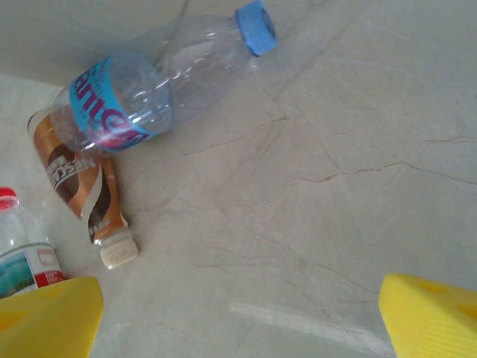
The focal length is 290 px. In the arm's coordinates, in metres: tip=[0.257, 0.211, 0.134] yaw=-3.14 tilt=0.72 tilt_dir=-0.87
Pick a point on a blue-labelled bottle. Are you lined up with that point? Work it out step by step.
Blue-labelled bottle: at (149, 82)
Going straight down, the gripper lands at: (327, 241)
Gap right in the image ≈ -0.114 m
Gap up in the image ≈ 0.116 m
Image right, in the arm's axes = (cos(yaw), sin(yaw)) = (cos(-3.14), sin(-3.14)) = (-1.000, -0.002)
Image up, in the arm's axes = (-sin(yaw), cos(yaw)) = (0.002, -1.000)
Move = gap right * image right + gap up * image up = -0.114 * (-1.000, -0.002) + 0.116 * (0.002, -1.000) = (0.114, -0.116) m
Target = tip + move = (0.257, 0.211) + (0.114, -0.116) = (0.371, 0.095) m
Distance to move = sqrt(0.114^2 + (-0.116)^2) = 0.163 m
Lined up (within 0.02 m)? 0.163 >= 0.02, so no
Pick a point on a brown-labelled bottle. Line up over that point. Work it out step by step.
Brown-labelled bottle: at (78, 175)
Going straight down, the gripper lands at: (327, 241)
Gap right in the image ≈ -0.210 m
Gap up in the image ≈ 0.051 m
Image right, in the arm's axes = (cos(yaw), sin(yaw)) = (cos(-3.14), sin(-3.14)) = (-1.000, -0.002)
Image up, in the arm's axes = (-sin(yaw), cos(yaw)) = (0.002, -1.000)
Move = gap right * image right + gap up * image up = -0.210 * (-1.000, -0.002) + 0.051 * (0.002, -1.000) = (0.210, -0.051) m
Target = tip + move = (0.257, 0.211) + (0.210, -0.051) = (0.467, 0.160) m
Distance to move = sqrt(0.210^2 + (-0.051)^2) = 0.216 m
Lined up to begin with (within 0.02 m)? 0.216 >= 0.02, so no
